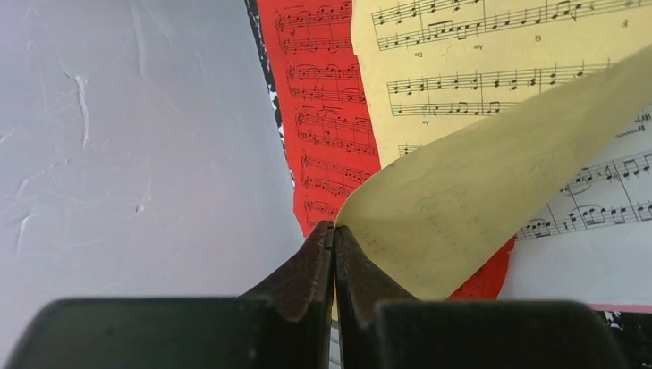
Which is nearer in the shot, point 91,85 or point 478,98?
point 478,98

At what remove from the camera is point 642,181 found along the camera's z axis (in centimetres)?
15.8

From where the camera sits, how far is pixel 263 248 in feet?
1.41

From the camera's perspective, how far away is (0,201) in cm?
29.5

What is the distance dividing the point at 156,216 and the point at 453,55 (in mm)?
292

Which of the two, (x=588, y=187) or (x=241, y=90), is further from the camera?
(x=241, y=90)

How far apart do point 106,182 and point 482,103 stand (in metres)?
0.31

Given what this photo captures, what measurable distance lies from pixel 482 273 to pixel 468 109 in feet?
0.32

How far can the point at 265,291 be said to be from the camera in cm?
8.2

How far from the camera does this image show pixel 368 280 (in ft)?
0.29

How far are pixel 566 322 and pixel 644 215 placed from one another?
0.17m

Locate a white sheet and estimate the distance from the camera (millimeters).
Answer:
[629, 190], 163 millimeters

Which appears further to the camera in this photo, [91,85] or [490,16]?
[91,85]

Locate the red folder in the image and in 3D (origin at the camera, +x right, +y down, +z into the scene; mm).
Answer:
(326, 100), at (0, -63, 293)

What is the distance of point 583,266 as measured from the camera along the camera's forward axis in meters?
0.19

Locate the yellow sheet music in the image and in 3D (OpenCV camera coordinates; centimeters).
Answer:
(468, 190), at (5.9, 0.3, 15.8)

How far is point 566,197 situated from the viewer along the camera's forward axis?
0.18 m

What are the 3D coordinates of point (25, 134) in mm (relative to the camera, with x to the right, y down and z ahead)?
(-232, -39, 304)

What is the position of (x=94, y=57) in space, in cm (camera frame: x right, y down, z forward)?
(-19.6, -10.8, 33.1)

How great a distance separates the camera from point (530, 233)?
203mm
